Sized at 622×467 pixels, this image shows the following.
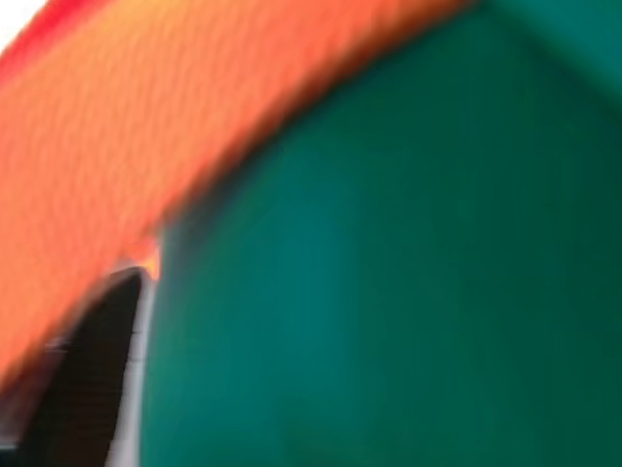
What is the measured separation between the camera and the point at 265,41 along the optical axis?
2.04 inches

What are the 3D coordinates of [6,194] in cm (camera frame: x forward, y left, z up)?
(5.7, 3.4, 0.4)

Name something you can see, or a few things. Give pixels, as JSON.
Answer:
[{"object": "orange strap", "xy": [121, 154]}]

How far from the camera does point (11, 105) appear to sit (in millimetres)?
57

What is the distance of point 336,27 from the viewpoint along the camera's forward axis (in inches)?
2.00

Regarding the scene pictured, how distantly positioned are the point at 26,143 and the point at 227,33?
0.084 ft

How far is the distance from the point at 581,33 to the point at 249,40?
0.030 meters

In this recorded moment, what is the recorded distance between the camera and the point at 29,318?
0.193ft

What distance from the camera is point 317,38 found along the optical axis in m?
0.051

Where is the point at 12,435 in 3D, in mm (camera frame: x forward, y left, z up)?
(57, 33, -23)

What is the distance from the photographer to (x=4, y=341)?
0.195ft

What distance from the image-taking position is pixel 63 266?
57 mm

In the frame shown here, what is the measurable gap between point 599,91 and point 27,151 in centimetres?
5.7

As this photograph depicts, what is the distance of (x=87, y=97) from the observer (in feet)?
0.182
